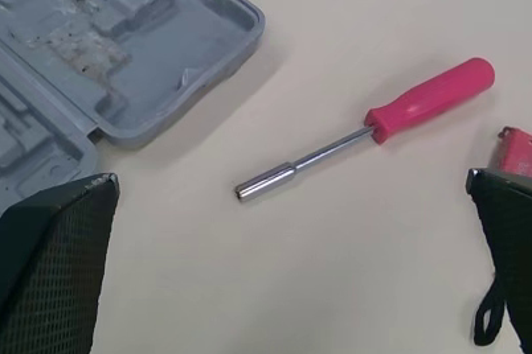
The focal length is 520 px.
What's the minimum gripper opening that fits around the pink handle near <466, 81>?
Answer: 2.1 centimetres
